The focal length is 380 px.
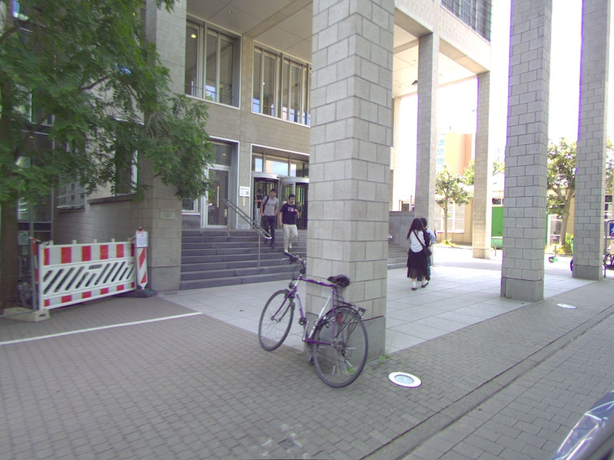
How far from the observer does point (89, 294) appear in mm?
6375

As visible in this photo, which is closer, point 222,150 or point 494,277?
point 494,277

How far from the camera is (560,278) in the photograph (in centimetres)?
1102

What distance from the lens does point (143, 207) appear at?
817 cm

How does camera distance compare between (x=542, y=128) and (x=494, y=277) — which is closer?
(x=542, y=128)

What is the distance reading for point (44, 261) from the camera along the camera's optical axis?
18.3 ft

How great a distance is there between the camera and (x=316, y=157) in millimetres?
4199

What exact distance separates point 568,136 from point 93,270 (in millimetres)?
29201

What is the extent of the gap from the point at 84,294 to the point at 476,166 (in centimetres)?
1820

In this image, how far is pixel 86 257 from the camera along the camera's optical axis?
6.33 meters

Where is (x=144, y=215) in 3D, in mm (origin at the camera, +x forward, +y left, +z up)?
(8135, 3548, 309)

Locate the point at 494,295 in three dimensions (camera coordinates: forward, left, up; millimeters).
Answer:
(7992, -3824, -1294)

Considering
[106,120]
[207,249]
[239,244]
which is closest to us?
[106,120]

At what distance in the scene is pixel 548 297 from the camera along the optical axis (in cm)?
789

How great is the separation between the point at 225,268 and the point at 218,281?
0.69 meters

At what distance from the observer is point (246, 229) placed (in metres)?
14.1

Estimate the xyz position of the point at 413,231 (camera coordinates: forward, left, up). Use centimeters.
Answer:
(903, -248, -3)

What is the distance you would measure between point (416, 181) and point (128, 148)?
12208 millimetres

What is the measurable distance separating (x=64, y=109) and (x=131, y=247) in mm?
3511

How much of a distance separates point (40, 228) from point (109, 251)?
12705 millimetres

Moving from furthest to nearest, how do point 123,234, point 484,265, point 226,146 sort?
point 226,146
point 484,265
point 123,234

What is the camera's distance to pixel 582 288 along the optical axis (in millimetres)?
9376

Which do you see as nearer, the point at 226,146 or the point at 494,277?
the point at 494,277
